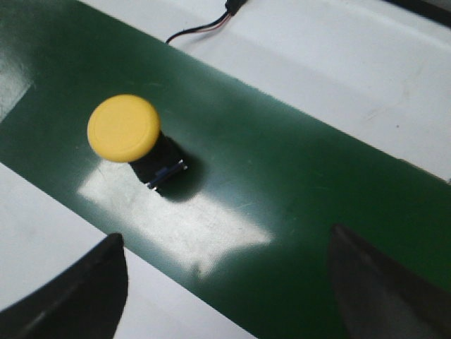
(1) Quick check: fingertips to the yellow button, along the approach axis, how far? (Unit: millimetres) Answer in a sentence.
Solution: The gripper's remaining advance to be level with the yellow button is 71 mm.
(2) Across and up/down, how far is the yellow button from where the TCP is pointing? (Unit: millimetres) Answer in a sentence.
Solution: You point straight at the yellow button after moving 53 mm to the left and 27 mm up.
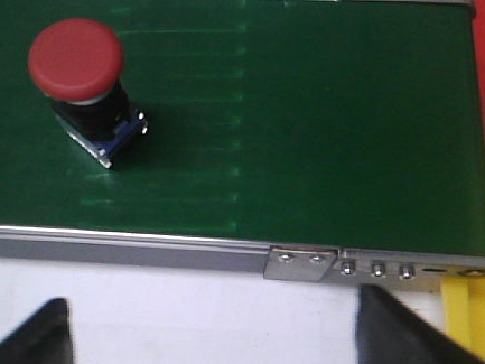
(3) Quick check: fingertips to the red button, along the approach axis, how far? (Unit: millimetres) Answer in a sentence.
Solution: The gripper's remaining advance to be level with the red button is 121 mm.
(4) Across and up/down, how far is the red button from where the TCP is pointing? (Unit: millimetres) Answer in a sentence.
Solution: You point straight at the red button after moving 56 mm to the left and 43 mm up.
